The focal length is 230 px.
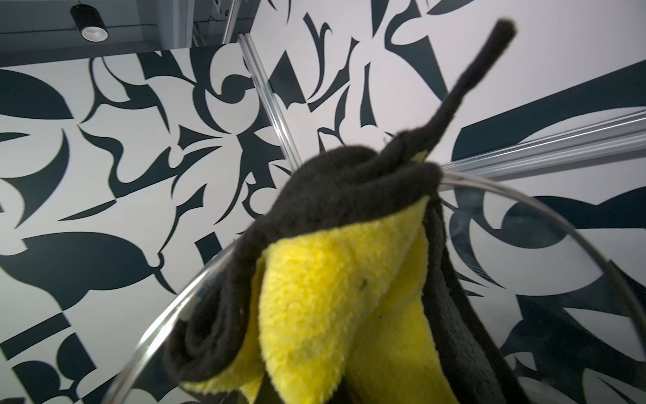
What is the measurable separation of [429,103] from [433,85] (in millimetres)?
28

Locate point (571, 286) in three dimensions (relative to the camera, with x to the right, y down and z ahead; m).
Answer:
(0.360, 0.114, 0.357)

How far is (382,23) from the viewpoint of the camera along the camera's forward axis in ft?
1.33

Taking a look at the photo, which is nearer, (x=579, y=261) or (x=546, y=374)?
(x=579, y=261)

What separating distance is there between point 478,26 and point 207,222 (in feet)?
2.14

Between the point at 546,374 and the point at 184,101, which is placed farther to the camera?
the point at 184,101

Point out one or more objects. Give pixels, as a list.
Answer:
- cloth (332, 299)

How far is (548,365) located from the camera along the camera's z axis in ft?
1.38

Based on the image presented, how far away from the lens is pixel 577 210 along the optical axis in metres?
0.32

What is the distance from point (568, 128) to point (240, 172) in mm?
664

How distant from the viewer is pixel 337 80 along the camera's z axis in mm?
526

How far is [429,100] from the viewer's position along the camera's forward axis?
0.40 meters

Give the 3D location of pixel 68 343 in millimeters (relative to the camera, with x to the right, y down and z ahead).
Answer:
(-517, 267, 442)

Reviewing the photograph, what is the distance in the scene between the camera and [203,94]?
0.64 meters

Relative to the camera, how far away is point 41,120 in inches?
17.78

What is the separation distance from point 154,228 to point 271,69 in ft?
1.72

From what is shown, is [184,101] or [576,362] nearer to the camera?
[576,362]

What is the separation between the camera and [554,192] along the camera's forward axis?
1.081 feet
